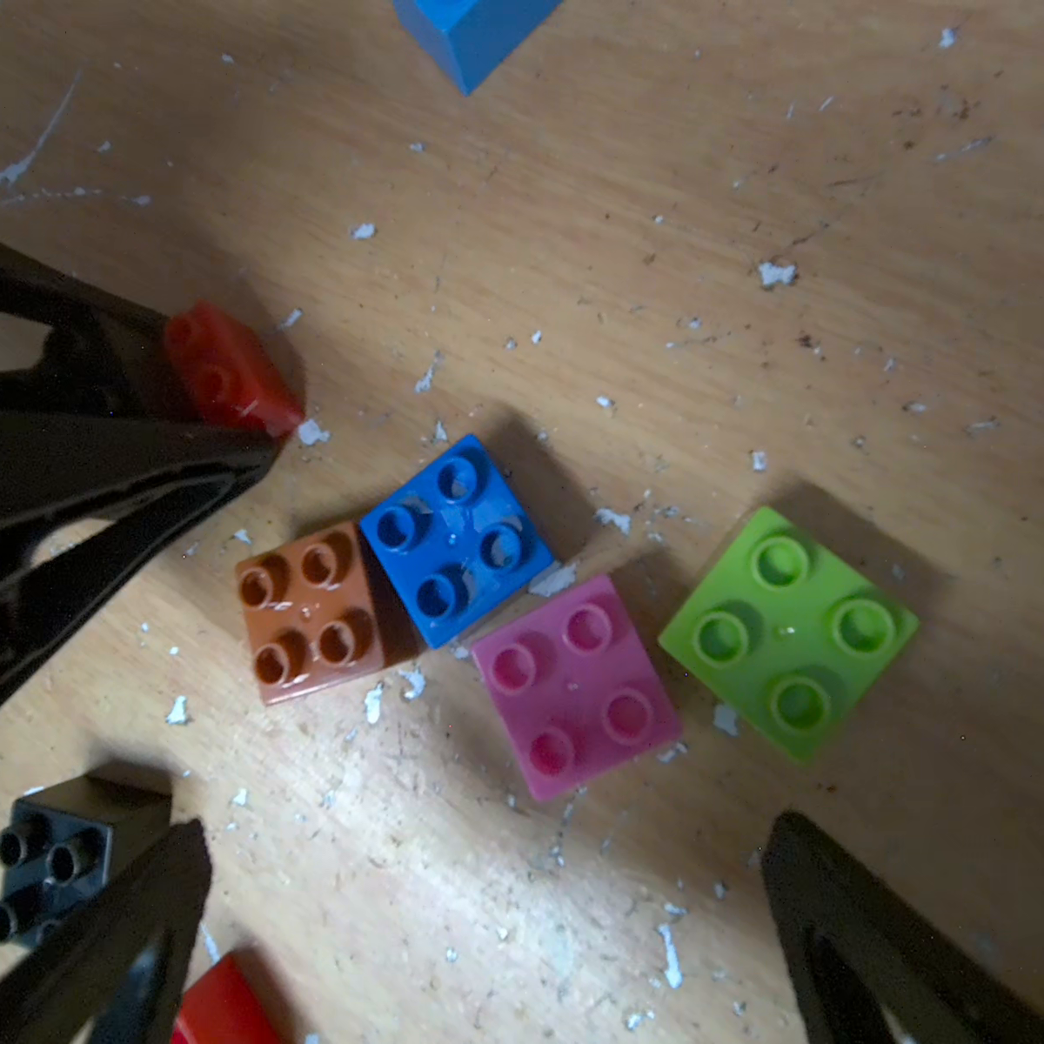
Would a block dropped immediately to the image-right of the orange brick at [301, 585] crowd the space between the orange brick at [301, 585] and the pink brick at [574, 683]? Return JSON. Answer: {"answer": "yes"}
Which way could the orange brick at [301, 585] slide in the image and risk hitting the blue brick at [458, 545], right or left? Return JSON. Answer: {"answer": "right"}
